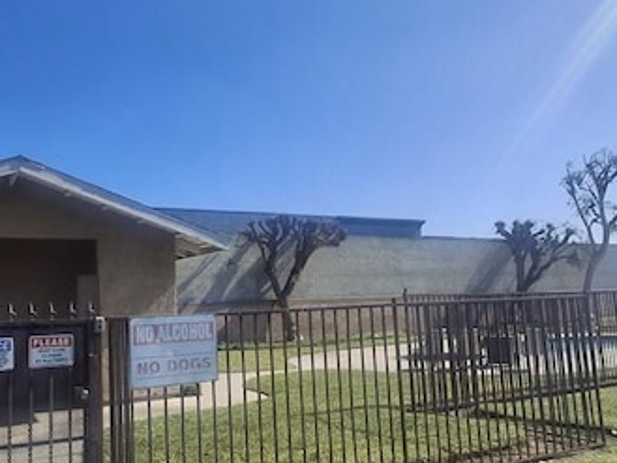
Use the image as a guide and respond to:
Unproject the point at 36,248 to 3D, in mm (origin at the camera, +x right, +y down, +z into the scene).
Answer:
(-5682, 355, 11590)

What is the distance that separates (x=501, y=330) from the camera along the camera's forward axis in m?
7.46

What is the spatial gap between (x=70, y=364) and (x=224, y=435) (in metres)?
3.96

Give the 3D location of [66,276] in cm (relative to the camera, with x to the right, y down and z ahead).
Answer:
(-523, 98, 1208)

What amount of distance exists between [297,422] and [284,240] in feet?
75.6

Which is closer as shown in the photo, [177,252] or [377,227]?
[177,252]

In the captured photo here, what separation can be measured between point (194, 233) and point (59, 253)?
11.1 ft

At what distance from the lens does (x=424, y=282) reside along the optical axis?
3760 cm

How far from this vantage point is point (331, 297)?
109 feet

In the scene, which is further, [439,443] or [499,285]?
[499,285]

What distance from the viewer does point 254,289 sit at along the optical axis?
101 feet

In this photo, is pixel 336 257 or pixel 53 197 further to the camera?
pixel 336 257

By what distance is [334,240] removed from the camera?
32.0 m

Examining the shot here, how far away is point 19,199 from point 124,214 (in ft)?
5.75

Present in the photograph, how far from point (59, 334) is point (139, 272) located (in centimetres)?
662

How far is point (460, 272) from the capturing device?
39.6 m

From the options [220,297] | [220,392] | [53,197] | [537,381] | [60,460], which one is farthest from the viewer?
[220,297]

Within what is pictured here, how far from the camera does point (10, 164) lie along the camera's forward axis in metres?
8.26

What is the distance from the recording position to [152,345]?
4.15 meters

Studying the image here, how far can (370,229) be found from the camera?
38816mm

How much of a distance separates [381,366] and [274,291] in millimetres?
13594

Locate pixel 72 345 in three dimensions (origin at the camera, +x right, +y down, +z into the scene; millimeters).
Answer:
(-1606, 782, 3784)

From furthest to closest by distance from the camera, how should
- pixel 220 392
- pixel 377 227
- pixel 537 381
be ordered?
pixel 377 227, pixel 220 392, pixel 537 381
